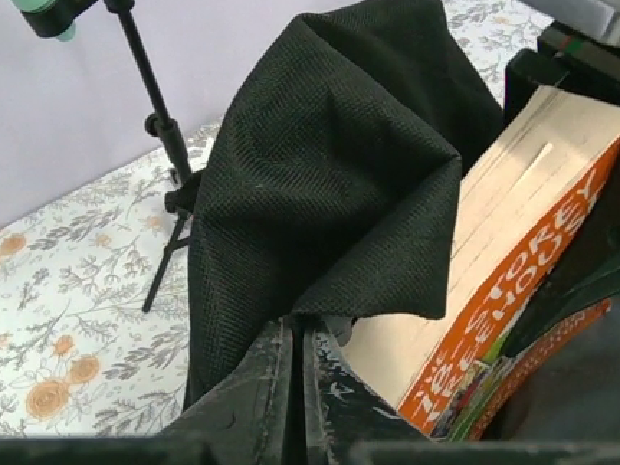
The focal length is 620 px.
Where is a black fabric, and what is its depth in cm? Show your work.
Position in the image: (363, 115)
Endpoints: (206, 167), (449, 244)
Span in the image = √((449 − 206)² + (244 − 167)²) = 255 px
Real span ≈ 6.0 cm
Distance = focal length × real span ÷ span in the image = 620 × 6.0 ÷ 255 = 14.6 cm
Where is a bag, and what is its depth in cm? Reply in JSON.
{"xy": [308, 184], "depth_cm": 14.5}
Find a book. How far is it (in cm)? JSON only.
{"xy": [422, 360], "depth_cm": 18.7}
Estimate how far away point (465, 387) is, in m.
0.24
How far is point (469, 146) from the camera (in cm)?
21.3
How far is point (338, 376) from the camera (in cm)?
10.4
